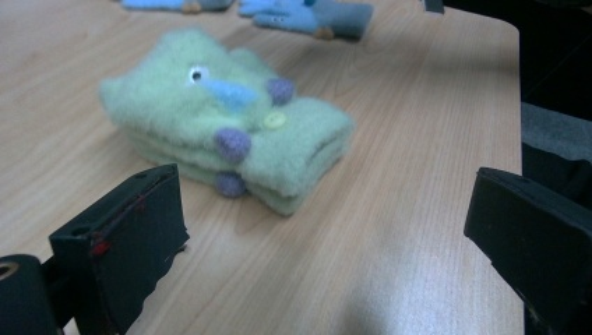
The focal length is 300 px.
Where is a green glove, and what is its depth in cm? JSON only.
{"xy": [210, 119], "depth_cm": 14.1}
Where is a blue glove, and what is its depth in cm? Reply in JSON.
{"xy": [314, 14], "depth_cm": 28.8}
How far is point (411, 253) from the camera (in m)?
0.144
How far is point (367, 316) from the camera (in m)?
0.124
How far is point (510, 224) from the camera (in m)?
0.077
